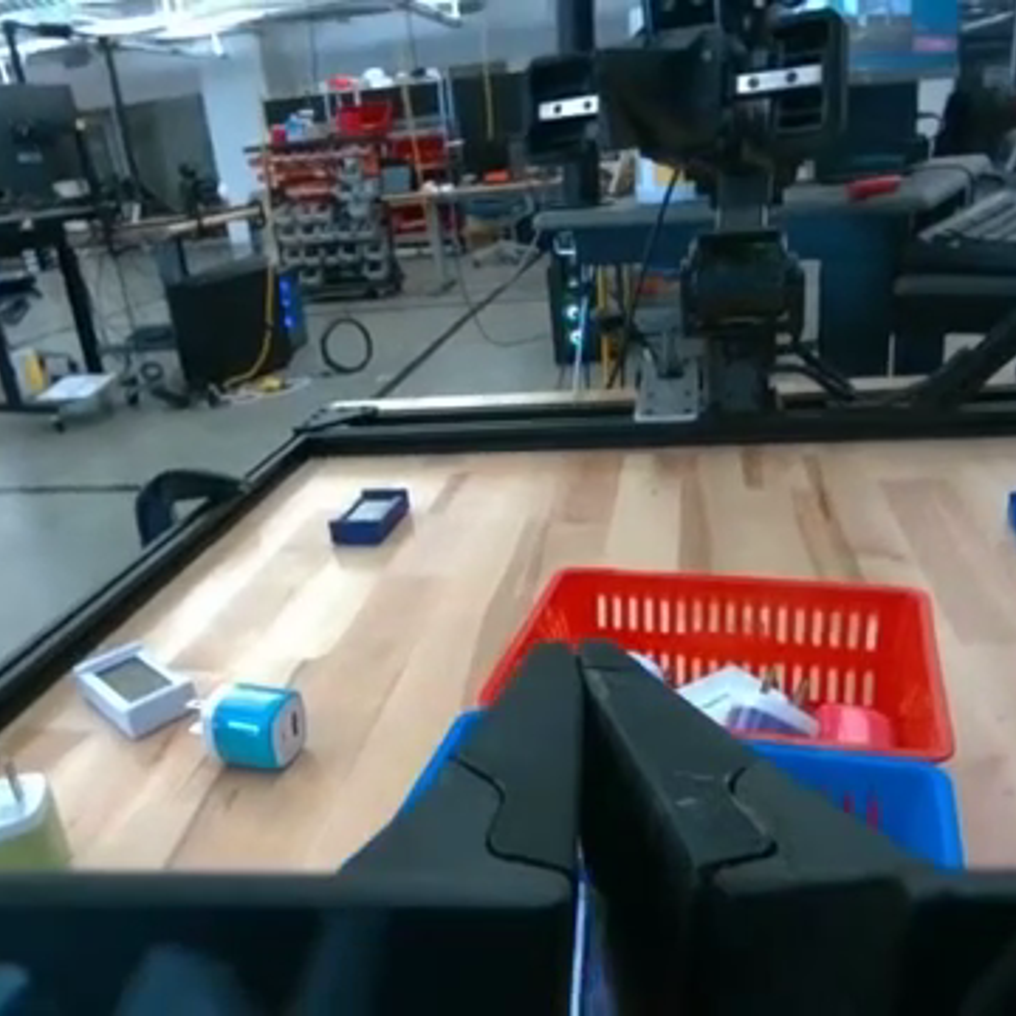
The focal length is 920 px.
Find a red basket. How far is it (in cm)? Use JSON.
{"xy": [831, 636], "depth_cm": 37.8}
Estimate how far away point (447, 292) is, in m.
5.497
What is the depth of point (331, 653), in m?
0.476
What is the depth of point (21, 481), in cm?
346.8
